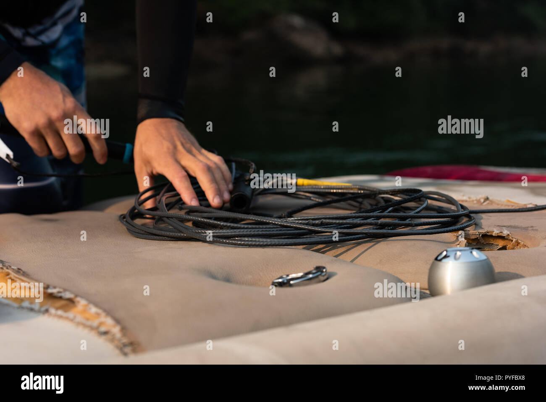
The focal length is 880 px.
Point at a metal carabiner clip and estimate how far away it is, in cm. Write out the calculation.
Position in the image: (302, 278)
Edge pixels: (271, 284), (327, 272)
Size in the image = √((327 - 271)² + (284 - 272)²) = 57 px
Physical size ≈ 6.5 cm
Distance from the camera = focal length · physical size / size in the image = 880 · 6.5 / 57 = 100.4 cm
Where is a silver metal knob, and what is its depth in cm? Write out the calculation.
Position in the image: (459, 271)
Edge pixels: (429, 278), (492, 264)
Size in the image = √((492 - 429)² + (278 - 264)²) = 65 px
Physical size ≈ 7.2 cm
Distance from the camera = focal length · physical size / size in the image = 880 · 7.2 / 65 = 97.5 cm
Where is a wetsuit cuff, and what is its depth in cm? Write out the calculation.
Position in the image: (158, 110)
Edge pixels: (137, 109), (183, 110)
Size in the image = √((183 - 137)² + (110 - 109)²) = 46 px
Physical size ≈ 6.9 cm
Distance from the camera = focal length · physical size / size in the image = 880 · 6.9 / 46 = 132.0 cm
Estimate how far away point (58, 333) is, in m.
0.90
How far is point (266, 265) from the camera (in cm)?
105.9
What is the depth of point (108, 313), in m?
0.91
